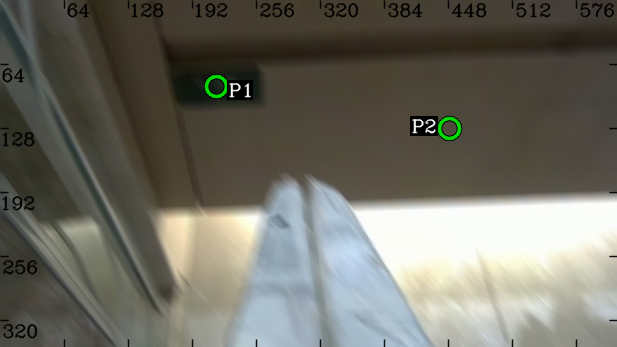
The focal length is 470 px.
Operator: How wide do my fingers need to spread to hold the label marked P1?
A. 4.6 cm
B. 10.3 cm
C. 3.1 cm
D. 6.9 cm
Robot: A
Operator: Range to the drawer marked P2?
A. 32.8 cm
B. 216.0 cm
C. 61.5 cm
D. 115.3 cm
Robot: C
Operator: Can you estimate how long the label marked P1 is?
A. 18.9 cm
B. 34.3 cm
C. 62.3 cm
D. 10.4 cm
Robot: D
